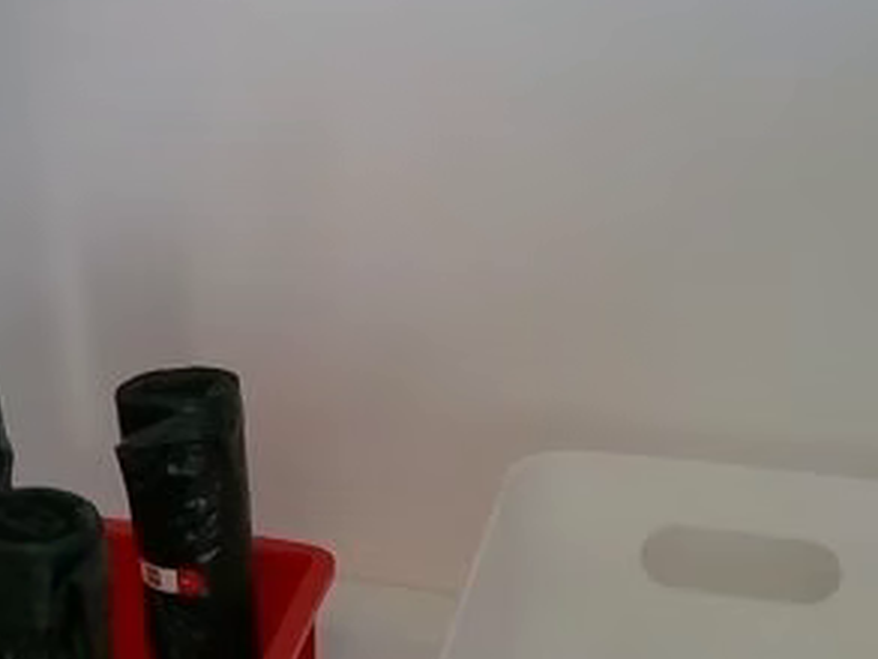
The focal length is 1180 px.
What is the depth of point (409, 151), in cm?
53.6
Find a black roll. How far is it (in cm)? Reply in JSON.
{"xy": [181, 417], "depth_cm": 42.5}
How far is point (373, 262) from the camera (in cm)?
56.1
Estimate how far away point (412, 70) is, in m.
0.52
